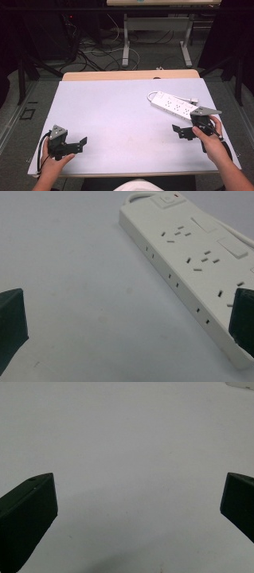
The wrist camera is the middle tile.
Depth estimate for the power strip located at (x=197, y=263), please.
21.2 centimetres from the camera.
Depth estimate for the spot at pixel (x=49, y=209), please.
29.8 centimetres from the camera.
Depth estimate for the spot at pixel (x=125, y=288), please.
22.3 centimetres from the camera.
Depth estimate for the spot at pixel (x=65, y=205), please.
30.5 centimetres from the camera.
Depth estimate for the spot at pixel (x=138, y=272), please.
23.5 centimetres from the camera.
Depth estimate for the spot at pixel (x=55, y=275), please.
23.0 centimetres from the camera.
